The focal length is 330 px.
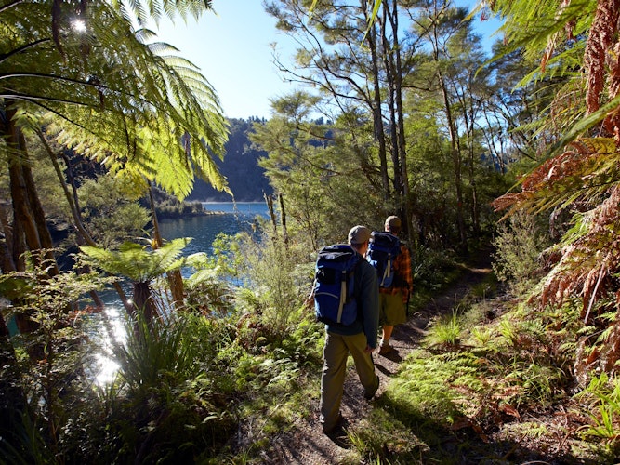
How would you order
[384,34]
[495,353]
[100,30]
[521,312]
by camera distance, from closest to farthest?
[100,30], [495,353], [521,312], [384,34]

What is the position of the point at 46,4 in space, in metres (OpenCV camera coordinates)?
(-1.88, -1.62, 2.28)

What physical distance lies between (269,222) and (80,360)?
7.78 meters

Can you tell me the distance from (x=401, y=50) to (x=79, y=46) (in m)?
9.77

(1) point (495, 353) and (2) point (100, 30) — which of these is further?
(1) point (495, 353)

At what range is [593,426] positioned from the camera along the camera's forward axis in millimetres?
2052

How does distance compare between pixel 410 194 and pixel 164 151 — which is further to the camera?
pixel 410 194

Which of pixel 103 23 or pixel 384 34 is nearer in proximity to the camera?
pixel 103 23

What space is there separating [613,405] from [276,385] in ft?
8.76

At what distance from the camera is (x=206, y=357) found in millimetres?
3518

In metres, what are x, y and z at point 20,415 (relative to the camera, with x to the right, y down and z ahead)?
(-2.04, 1.29, 2.26)

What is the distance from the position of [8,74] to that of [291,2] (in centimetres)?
975

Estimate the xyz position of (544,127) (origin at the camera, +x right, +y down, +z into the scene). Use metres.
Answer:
(1.64, -0.74, 2.40)

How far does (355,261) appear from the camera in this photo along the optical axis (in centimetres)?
266

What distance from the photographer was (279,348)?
4261 millimetres

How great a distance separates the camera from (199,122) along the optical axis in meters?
2.89

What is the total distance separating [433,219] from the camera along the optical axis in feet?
36.9

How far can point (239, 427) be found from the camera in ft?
9.52

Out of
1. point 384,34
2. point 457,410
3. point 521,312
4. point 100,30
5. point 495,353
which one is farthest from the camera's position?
point 384,34

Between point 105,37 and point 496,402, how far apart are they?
383 cm

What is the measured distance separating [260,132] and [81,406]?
1321cm

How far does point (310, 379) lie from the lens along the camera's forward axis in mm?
3652

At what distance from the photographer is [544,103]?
14173 millimetres
